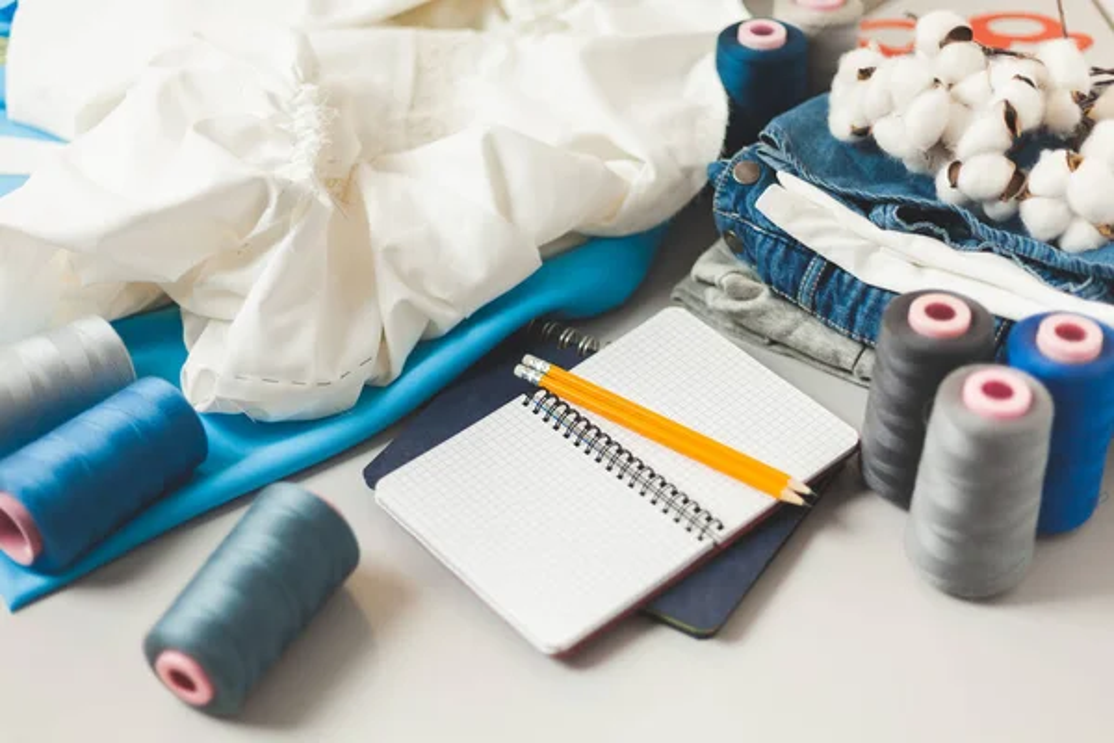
Depth estimate for the navy blue notebook seen at (502, 387), please. Give it in centimetres. -> Around 113.2 cm.
Under 73 cm from the camera, the gray thread spool seen at (981, 482)? (Y/N) -> N.
Estimate how far from the lens the yellow pencil seen at (663, 431) is. Give it in centimetres. -> Around 107.7 cm.
Measure the spot at pixel (253, 630) to the navy blue notebook seen at (502, 387), straight line. Give it in centimetres. -> Around 23.8 cm.
The spot at pixel (695, 60) and the spiral notebook seen at (609, 483): which is further from the camera? -> The spot at pixel (695, 60).
Distance of the spot at pixel (346, 576) from the lens? Give it in centimetres. -> Around 101.6 cm.
Estimate the true distance between the yellow pencil seen at (663, 431) and the thread spool seen at (251, 599). Give it in centimetres. -> Around 25.0 cm.
